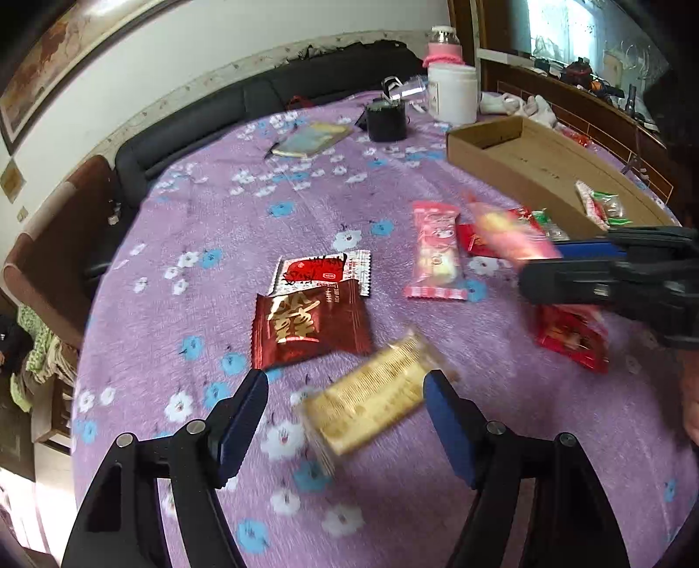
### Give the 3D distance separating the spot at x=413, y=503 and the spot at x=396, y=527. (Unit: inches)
0.6

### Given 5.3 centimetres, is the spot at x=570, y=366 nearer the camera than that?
no

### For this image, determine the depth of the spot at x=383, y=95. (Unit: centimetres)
29.6

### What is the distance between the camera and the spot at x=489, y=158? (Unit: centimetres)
20.6

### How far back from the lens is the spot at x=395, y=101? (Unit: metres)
0.298

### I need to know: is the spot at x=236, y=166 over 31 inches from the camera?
no

